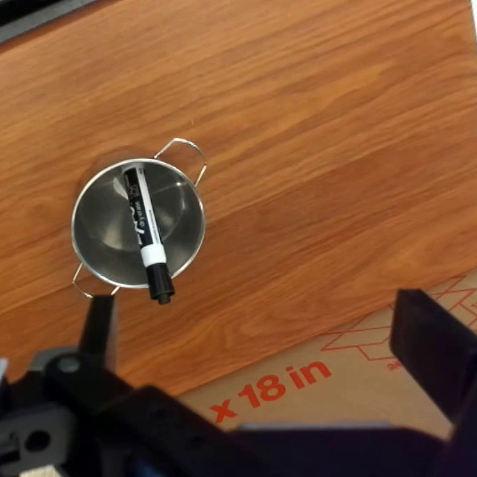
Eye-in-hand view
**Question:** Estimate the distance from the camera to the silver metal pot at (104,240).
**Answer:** Looking through the camera, the silver metal pot at (104,240) is about 432 mm away.

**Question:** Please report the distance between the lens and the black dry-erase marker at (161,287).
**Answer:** The range from the camera to the black dry-erase marker at (161,287) is 371 mm.

